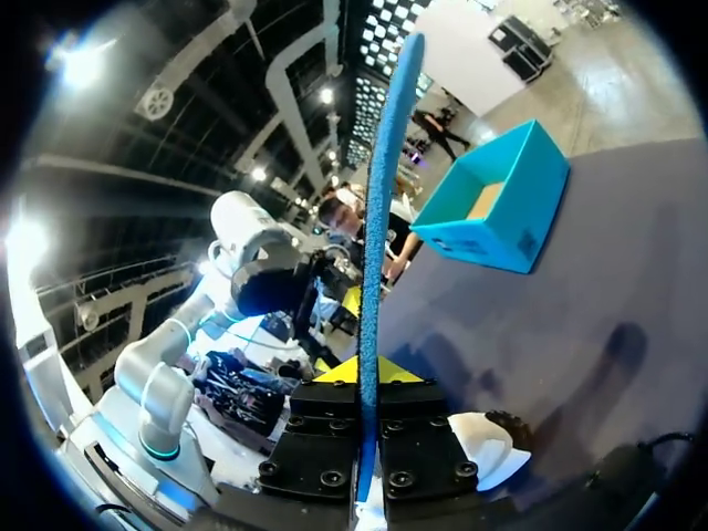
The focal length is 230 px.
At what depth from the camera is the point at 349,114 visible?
6770 mm

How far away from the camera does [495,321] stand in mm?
364

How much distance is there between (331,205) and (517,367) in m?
1.33

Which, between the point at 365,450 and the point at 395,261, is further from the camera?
the point at 395,261

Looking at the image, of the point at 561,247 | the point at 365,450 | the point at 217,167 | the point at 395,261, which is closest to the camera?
the point at 365,450

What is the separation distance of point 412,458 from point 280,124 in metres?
7.50

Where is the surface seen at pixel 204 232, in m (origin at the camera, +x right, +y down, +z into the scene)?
(-5.001, -1.184, 5.681)

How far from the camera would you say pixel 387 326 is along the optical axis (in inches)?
29.51

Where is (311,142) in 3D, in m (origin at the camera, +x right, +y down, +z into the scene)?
(-2.027, -4.522, 7.035)

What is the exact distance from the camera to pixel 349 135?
23.208 ft

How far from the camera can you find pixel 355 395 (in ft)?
0.26

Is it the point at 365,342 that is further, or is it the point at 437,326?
the point at 437,326

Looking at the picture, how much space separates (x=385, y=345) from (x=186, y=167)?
19.493ft

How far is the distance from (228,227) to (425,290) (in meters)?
0.54

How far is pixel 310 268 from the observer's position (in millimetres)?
267

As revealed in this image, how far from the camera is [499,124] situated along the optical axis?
10.232 ft

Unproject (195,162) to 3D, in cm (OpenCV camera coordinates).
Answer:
(-414.2, -261.4, 391.5)

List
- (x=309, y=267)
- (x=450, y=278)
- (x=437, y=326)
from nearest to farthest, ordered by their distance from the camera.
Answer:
(x=309, y=267)
(x=437, y=326)
(x=450, y=278)

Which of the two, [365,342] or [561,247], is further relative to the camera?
[561,247]

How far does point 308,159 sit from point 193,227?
4.37m

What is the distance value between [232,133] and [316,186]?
3.53 metres

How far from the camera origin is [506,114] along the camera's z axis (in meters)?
3.04

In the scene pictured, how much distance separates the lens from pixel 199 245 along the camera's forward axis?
5.61m
